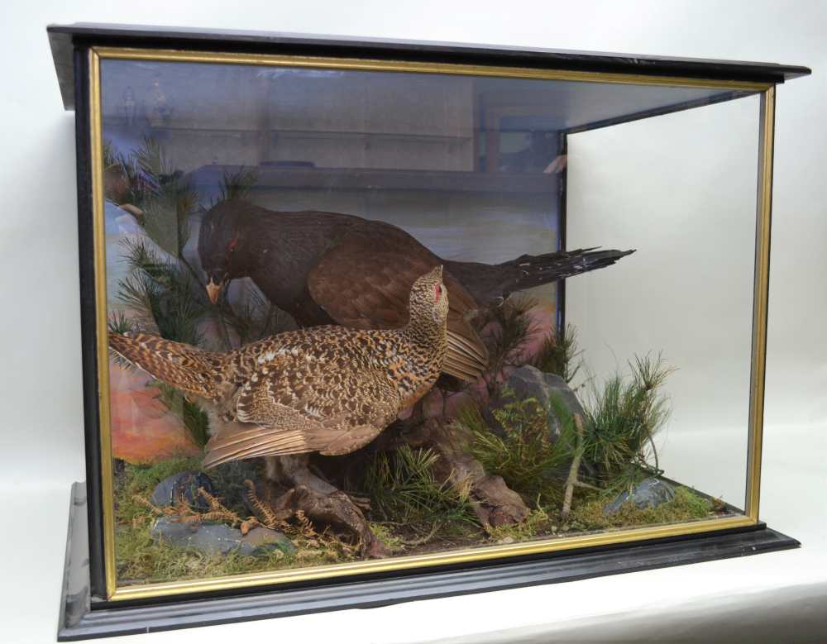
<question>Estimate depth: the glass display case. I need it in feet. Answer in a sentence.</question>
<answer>Measured from the camera, the glass display case is 6.7ft away.</answer>
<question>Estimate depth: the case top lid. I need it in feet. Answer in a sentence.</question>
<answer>Measured from the camera, the case top lid is 6.3ft away.</answer>
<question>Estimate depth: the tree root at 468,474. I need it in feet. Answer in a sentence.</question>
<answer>Measured from the camera, the tree root at 468,474 is 6.9ft away.</answer>
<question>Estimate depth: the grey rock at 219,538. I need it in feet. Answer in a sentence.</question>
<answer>Measured from the camera, the grey rock at 219,538 is 6.5ft away.</answer>
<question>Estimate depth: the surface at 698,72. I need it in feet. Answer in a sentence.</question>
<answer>Measured from the camera, the surface at 698,72 is 6.7ft away.</answer>
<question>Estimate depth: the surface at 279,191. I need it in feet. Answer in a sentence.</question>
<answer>Measured from the camera, the surface at 279,191 is 6.5ft away.</answer>
